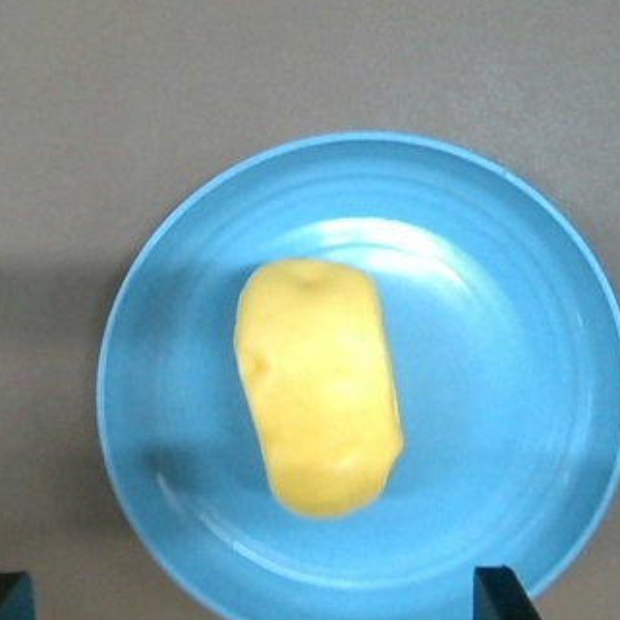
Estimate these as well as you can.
What lateral offset separates the yellow potato from the gripper's fingertips? (in m) Format: JSON Use signs: + is right. Answer: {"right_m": 0.014}
wrist view, how much up or down to line the jaws with the light-blue plate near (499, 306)? (in m) Format: JSON Use signs: + is down. Answer: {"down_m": -0.048}
Gripper needs to go left or right to reach the light-blue plate? Format: JSON Answer: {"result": "right"}
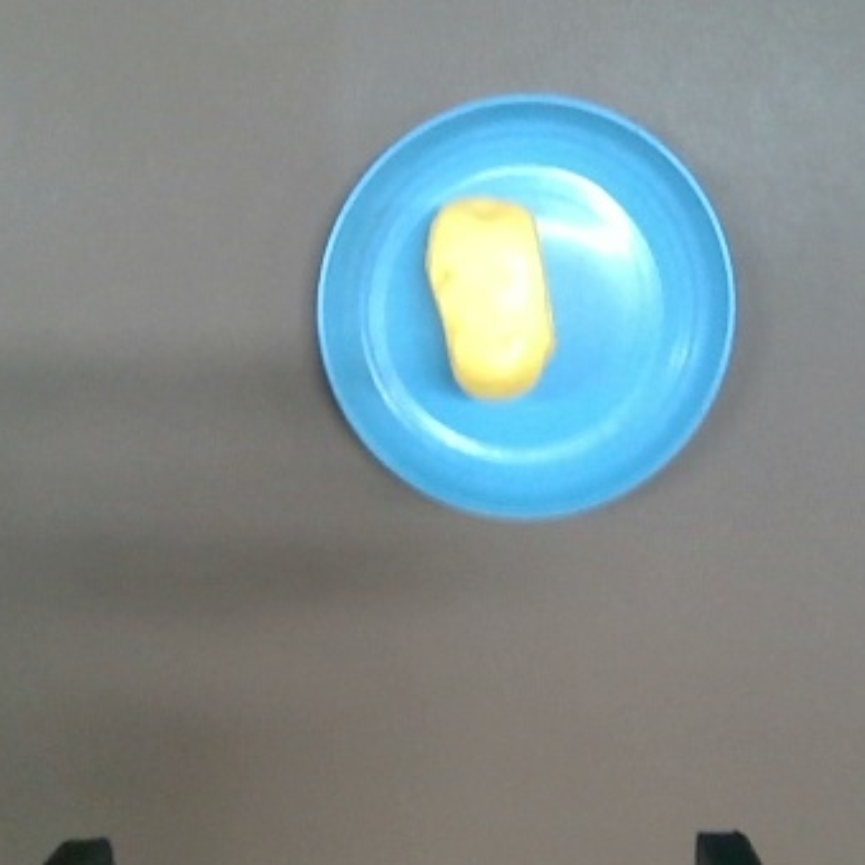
What lateral offset separates the yellow potato from the gripper's fingertips? (in m) Format: JSON Use signs: + is right. Answer: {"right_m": 0.019}
wrist view, how much up or down to line the jaws with the light-blue plate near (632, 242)? (in m) Format: JSON Use signs: + is down. Answer: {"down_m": -0.144}
Gripper needs to go left or right to reach the light-blue plate? Format: JSON Answer: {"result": "right"}
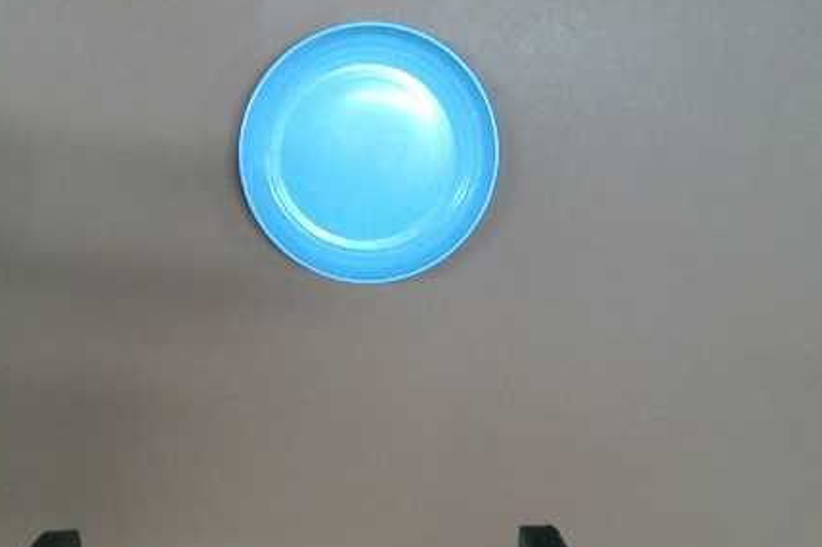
What lateral offset separates the light-blue plate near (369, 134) from the gripper's fingertips? (in m) Format: JSON Count right as positive. Answer: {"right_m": 0.030}
wrist view, how much up or down to line the jaws with the light-blue plate? (in m) Format: JSON Use signs: + is down. Answer: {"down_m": -0.116}
